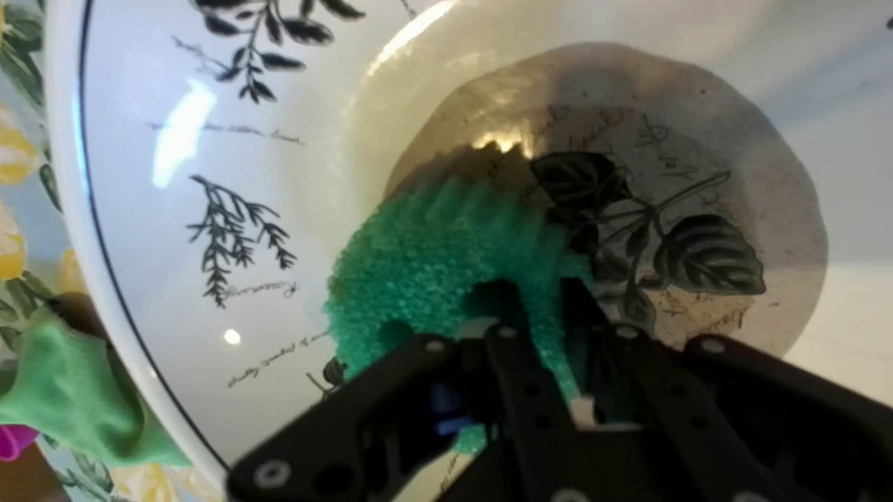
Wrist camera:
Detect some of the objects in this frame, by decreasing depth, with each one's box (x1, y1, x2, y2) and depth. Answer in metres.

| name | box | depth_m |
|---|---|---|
| green cloth | [0, 307, 189, 466] | 0.318 |
| white ceramic bowl | [47, 0, 893, 481] | 0.156 |

